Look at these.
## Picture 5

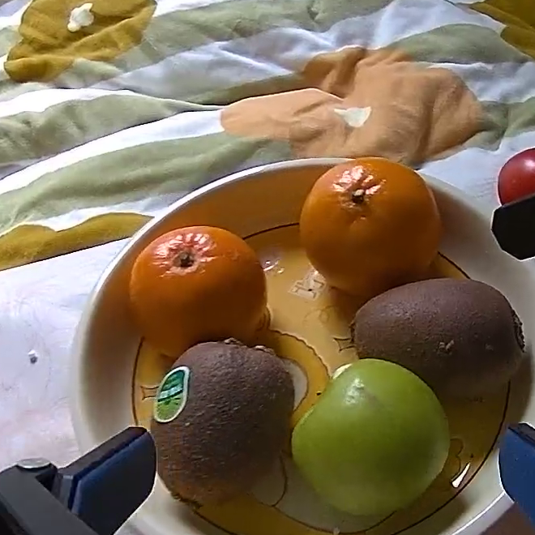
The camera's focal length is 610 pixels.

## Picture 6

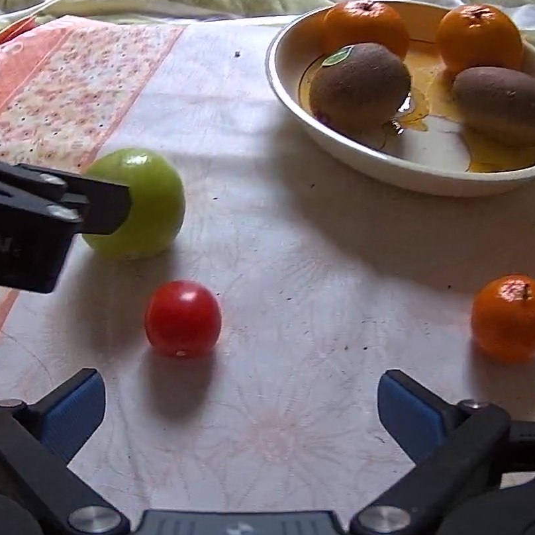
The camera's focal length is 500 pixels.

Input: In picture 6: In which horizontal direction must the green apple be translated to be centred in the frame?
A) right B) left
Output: A)
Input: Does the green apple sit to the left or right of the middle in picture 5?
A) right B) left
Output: A)
